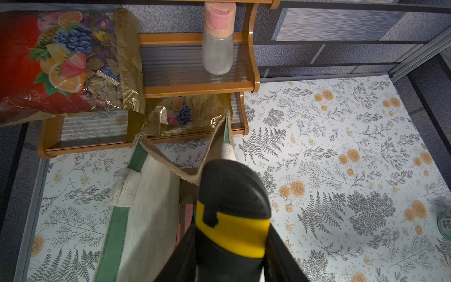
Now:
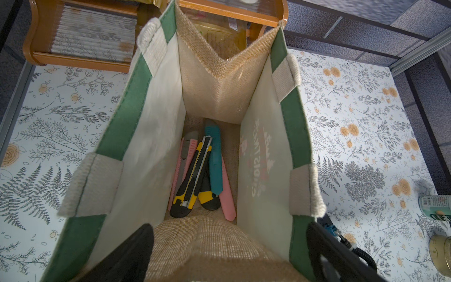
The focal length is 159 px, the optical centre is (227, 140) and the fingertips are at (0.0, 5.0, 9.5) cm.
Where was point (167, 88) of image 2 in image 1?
[150, 191]
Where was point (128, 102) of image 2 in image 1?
[107, 253]
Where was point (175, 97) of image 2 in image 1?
[163, 186]
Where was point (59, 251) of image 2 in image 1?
out of view
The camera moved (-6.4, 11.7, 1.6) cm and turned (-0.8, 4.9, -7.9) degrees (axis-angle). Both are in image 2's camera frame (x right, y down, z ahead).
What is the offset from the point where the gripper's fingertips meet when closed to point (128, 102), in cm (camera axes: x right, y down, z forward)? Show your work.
Match in image 1: (107, 253)
Lens distortion: small
With the camera's turn undone = (107, 253) rotated by (0.8, -4.9, 7.9) degrees = (70, 239)
Parallax in y = 239 - 102 = 137 px
Pixels from centre = 239 - 140 = 99 px
Depth = (focal length × move down - pixels from centre × move ahead) / parallax = (159 × 11.7 - 99 × 1.6) / 137 = (1860.3 - 158.4) / 137 = 1701.9 / 137 = 12.4 cm
Right of the camera ≈ -7.8 cm
Down from the camera ≈ -2.8 cm
From the fingertips = (right, down, depth) - fingertips = (-7.8, -2.8, 12.4) - (0.0, 5.0, 9.5) = (-7.8, -7.8, 2.9) cm
Between the fingers? no
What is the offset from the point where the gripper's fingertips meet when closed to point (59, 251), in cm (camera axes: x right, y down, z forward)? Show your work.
Match in image 1: out of view, so can't triangulate
Estimated depth ≈ 9.1 cm
Right of the camera ≈ -9.7 cm
Down from the camera ≈ 6.0 cm
From the fingertips = (right, down, depth) - fingertips = (-9.7, 6.0, 9.1) - (0.0, 5.0, 9.5) = (-9.7, 1.0, -0.4) cm
Between the fingers? no
